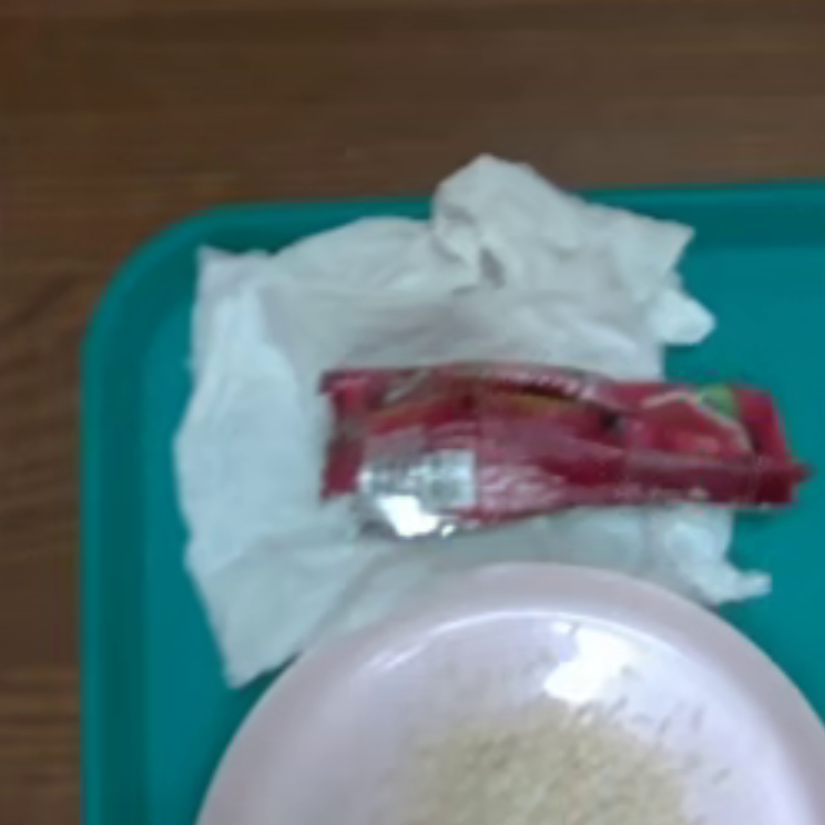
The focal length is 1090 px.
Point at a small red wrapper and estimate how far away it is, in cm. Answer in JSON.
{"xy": [474, 444], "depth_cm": 29.2}
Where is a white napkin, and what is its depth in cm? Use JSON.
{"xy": [533, 277], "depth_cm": 30.8}
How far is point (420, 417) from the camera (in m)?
0.287
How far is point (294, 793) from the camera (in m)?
0.300
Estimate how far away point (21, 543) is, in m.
0.319
